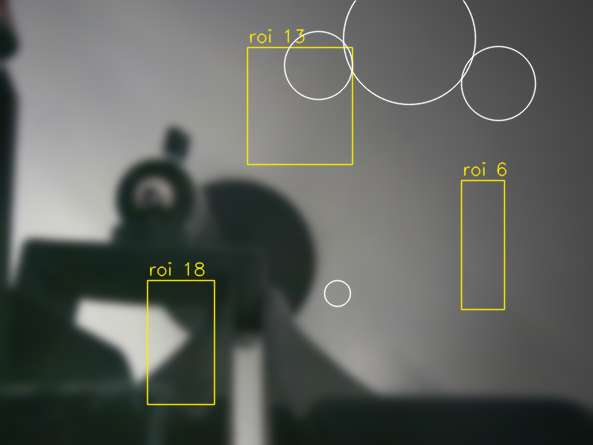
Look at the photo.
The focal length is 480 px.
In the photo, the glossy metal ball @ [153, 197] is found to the left of the gripper.
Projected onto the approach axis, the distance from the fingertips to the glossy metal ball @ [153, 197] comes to 1.4 inches.
